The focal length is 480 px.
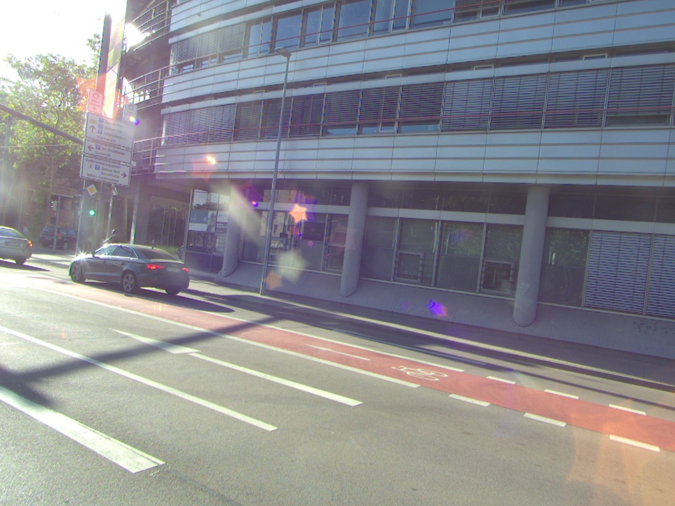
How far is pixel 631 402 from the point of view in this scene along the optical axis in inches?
314

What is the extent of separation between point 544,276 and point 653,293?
2782 millimetres

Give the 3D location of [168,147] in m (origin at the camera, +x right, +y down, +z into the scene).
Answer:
(-7.86, -4.73, 22.64)

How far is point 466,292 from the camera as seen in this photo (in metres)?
15.1

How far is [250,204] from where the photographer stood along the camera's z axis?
67.1 ft

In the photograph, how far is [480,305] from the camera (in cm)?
1466

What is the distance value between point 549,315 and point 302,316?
283 inches

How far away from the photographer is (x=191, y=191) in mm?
27597

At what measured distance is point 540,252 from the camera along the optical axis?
13624mm

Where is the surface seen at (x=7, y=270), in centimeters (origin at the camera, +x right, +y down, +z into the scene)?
(-1160, 61, 1698)

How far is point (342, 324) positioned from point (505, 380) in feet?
19.7

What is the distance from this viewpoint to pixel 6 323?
25.1 feet

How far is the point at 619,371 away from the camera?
34.2ft

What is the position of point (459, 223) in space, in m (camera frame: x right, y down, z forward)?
(3.99, -0.91, 15.62)

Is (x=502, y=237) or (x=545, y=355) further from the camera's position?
(x=502, y=237)

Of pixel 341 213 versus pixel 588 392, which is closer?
pixel 588 392

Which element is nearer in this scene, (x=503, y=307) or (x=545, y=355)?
(x=545, y=355)

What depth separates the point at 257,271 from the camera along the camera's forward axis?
19.7 metres

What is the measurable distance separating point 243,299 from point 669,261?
12.5 meters

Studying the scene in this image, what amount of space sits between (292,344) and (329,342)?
3.57 feet

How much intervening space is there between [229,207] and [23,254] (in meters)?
8.57

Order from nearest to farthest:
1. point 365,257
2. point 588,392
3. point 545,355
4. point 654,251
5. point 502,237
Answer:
point 588,392
point 545,355
point 654,251
point 502,237
point 365,257

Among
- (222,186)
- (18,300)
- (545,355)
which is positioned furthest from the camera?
(222,186)
